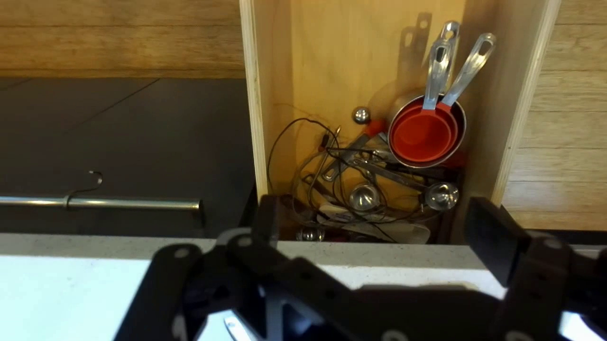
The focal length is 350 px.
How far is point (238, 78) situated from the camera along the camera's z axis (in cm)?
114.2

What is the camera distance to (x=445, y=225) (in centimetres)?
47.5

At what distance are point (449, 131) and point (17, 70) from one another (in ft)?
4.774

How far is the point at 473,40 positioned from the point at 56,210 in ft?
1.712

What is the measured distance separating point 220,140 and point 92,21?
2.723ft

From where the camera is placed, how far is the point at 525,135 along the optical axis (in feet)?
3.833

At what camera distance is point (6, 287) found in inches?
15.06

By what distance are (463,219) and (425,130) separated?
135 millimetres

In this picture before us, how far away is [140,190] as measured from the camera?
47.7 centimetres

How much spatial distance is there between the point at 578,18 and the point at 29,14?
5.506 ft

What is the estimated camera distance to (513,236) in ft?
0.411

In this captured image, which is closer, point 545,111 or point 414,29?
point 414,29

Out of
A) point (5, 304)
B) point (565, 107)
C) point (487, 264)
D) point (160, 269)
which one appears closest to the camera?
point (160, 269)

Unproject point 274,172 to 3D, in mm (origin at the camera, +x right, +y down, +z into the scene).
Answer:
(-38, 0, 413)

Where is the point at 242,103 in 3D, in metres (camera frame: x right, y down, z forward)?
(-0.162, -0.172, 0.876)

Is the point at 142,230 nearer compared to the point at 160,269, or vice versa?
the point at 160,269

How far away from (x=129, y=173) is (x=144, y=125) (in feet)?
0.788

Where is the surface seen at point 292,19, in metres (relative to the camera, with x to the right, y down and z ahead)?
(-0.015, -0.167, 0.379)

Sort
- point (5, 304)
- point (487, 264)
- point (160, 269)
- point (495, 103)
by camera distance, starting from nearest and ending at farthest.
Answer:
point (160, 269) → point (487, 264) → point (495, 103) → point (5, 304)

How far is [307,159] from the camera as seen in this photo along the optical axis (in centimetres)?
46.2

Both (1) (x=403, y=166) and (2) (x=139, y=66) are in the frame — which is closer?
(1) (x=403, y=166)

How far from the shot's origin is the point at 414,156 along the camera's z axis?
412 millimetres

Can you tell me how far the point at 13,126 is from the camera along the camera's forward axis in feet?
2.335
